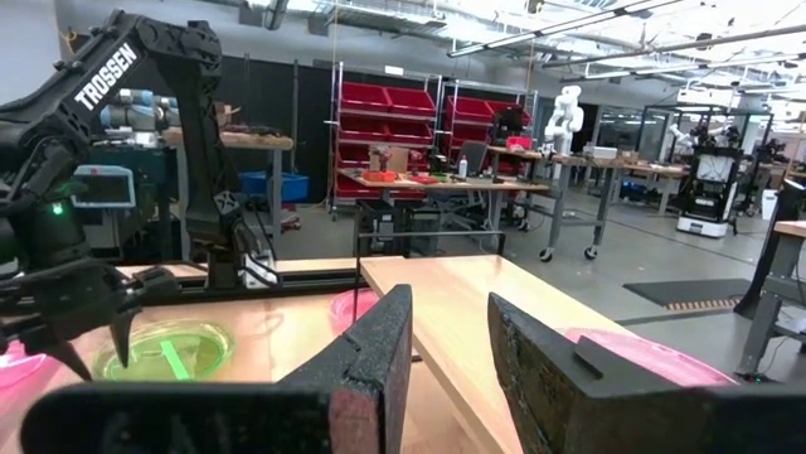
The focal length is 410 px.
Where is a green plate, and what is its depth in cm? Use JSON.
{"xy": [180, 348], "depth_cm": 52.3}
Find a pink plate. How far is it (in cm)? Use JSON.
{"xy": [673, 365], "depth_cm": 29.7}
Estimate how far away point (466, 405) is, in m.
0.251
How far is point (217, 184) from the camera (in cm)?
61.9
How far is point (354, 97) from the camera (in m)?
4.283
